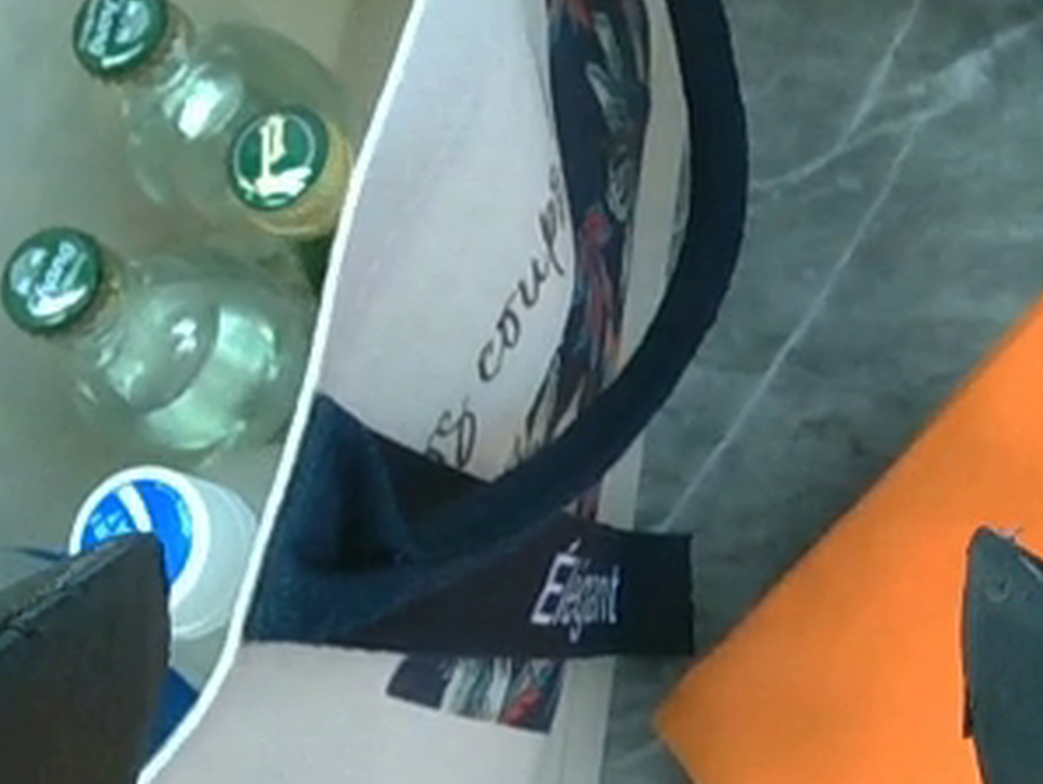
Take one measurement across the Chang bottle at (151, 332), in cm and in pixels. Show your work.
Actual size ≈ 4.8 cm
Edge pixels: (133, 435), (166, 256)
Size in the image = √((166 − 133)² + (435 − 256)²) = 182 px
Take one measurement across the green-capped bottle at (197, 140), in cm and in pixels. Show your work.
Actual size ≈ 5.3 cm
Edge pixels: (172, 204), (244, 26)
Size in the image = √((244 − 172)² + (204 − 26)²) = 192 px
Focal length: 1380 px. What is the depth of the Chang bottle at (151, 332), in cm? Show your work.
Depth = focal length × actual size ÷ size in the image = 1380 × 4.8 ÷ 182 = 36.4 cm
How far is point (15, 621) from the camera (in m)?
0.115
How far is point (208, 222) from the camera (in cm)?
39.2
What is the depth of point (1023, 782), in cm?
12.3
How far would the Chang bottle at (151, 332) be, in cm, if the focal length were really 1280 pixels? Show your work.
Depth = focal length × actual size ÷ size in the image = 1280 × 4.8 ÷ 182 = 33.8 cm
